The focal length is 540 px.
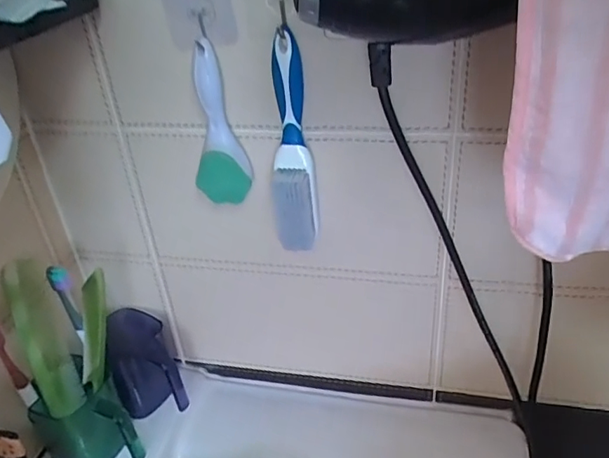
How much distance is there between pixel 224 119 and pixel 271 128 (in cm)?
4.1

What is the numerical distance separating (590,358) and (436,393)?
0.163 m

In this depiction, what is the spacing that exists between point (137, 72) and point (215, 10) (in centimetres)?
9.4

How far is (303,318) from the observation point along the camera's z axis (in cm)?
58.8

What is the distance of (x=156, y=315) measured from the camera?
0.632m

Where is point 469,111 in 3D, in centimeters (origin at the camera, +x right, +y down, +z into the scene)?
(12.8, -9.2, 42.0)

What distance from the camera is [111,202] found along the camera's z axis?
1.813 feet

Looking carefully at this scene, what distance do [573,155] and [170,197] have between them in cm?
38.7

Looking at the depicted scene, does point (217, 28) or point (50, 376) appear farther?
point (50, 376)

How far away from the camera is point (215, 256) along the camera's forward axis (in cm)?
56.5

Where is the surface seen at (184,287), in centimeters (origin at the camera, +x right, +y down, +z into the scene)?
(-13.3, 6.5, 59.7)

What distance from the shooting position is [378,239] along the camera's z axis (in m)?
0.515

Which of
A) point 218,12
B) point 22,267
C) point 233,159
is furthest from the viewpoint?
point 22,267

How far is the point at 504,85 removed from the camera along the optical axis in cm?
39.0

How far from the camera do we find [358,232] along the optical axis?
20.35 inches

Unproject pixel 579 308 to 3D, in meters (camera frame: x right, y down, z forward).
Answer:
(0.253, 0.073, 0.496)

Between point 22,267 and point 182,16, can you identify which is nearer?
point 182,16

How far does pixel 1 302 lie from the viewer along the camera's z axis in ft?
1.604

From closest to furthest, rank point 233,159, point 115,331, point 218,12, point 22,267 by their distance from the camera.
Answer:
point 218,12 < point 233,159 < point 22,267 < point 115,331

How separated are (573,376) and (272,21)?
0.452 meters

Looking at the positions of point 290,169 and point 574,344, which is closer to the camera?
point 290,169

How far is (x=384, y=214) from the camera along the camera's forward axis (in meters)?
0.504

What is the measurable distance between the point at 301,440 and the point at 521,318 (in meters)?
0.273
